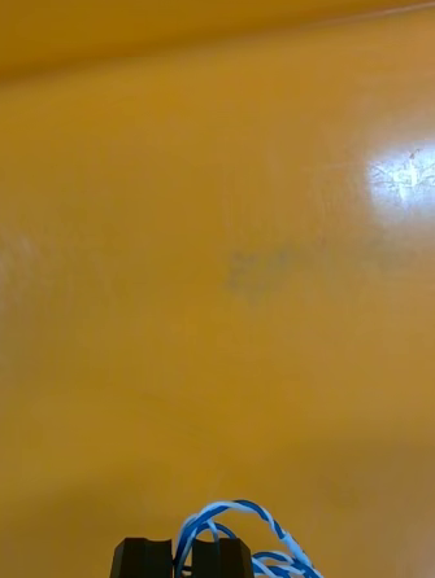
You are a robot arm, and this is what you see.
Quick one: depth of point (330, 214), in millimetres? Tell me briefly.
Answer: It's roughly 146 mm from the lens.
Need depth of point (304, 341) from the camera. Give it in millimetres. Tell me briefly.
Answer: It's 147 mm away.
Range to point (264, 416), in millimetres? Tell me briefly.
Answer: Point (264, 416) sits about 147 mm away.
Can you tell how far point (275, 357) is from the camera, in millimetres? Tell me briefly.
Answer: Depth: 147 mm.
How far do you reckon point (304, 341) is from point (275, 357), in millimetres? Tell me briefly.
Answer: Somewhere around 9 mm.
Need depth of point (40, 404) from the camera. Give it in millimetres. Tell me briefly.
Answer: Somewhere near 144 mm.
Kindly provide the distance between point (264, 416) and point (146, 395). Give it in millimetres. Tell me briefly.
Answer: It comes to 34 mm.
